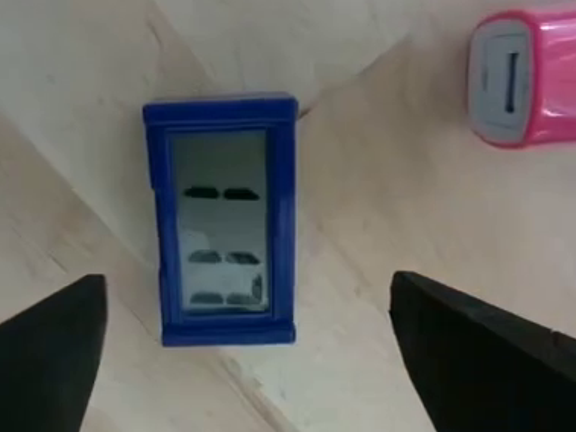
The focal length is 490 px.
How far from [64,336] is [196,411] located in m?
0.089

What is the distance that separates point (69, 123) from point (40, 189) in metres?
0.020

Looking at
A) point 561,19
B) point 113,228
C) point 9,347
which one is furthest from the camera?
point 113,228

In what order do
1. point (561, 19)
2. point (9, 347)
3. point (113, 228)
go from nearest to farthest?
point (9, 347) → point (561, 19) → point (113, 228)

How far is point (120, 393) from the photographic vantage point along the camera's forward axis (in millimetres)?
149

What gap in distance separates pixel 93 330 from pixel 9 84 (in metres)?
0.067

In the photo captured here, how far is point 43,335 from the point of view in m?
0.071

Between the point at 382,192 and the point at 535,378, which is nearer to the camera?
the point at 535,378

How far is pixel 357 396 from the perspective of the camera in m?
0.161

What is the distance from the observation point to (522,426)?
75 millimetres

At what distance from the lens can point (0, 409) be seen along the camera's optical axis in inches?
2.29

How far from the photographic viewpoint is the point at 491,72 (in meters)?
0.121

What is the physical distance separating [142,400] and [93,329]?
0.071m

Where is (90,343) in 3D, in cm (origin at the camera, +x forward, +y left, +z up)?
(9.0, 3.8, -2.4)

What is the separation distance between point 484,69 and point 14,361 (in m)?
0.116

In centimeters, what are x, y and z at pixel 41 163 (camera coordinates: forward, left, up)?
(12.1, 6.5, 1.4)

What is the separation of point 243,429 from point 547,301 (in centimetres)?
10.0

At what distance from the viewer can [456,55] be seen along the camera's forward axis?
12.8cm

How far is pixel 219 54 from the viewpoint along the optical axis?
11.9 cm

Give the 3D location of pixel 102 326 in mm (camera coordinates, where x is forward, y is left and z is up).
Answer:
(100, 39, -23)

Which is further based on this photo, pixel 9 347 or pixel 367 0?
pixel 367 0

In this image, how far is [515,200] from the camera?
144mm
